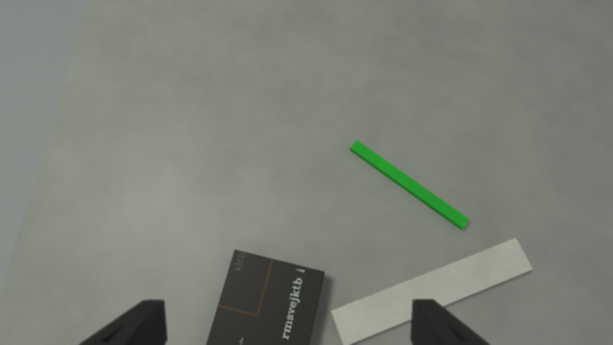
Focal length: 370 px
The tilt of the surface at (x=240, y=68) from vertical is 90 deg.
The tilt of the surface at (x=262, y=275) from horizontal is 0 deg.
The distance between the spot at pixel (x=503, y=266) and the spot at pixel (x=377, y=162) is 145 mm.
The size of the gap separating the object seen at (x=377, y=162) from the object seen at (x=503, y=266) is 24 mm.
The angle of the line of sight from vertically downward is 19 deg.
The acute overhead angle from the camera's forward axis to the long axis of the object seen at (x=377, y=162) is 55 deg.
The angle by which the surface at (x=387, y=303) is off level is 0 deg.
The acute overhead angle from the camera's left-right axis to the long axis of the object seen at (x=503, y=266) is 20 deg.
